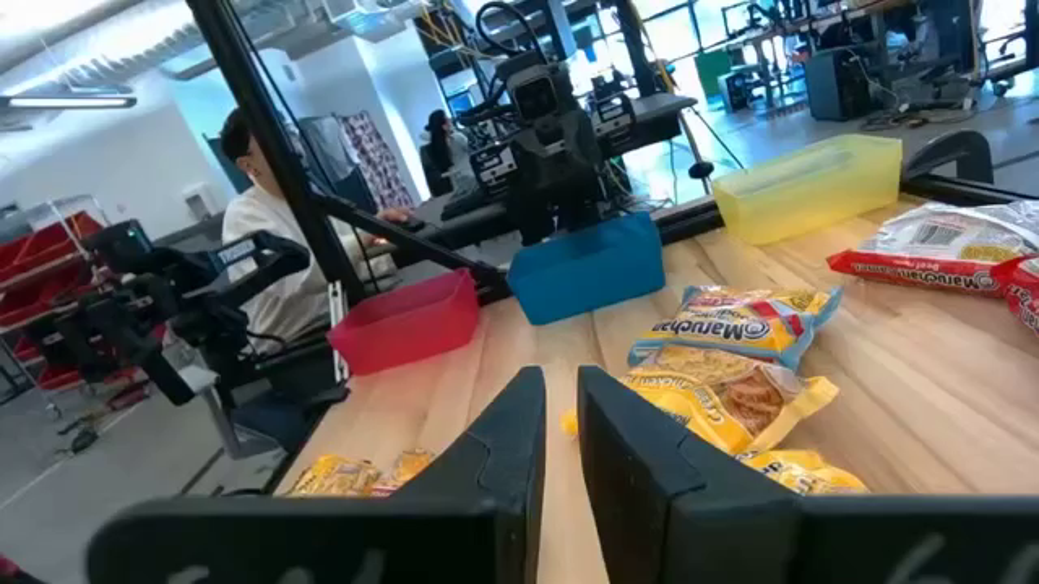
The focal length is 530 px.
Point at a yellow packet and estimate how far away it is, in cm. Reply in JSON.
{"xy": [737, 398], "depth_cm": 32.0}
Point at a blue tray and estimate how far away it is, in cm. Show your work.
Pixel: (582, 273)
Opposite edges: (513, 292), (661, 247)
Apparent size = sqrt((661 - 513)**2 + (292 - 247)**2) = 155 px
Physical size ~ 17.3 cm
Depth = focal length * physical size / apparent size = 530 * 17.3 / 155 = 59.2 cm
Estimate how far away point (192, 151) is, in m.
4.242
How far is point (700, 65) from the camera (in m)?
4.278
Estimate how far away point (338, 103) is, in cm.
435.2
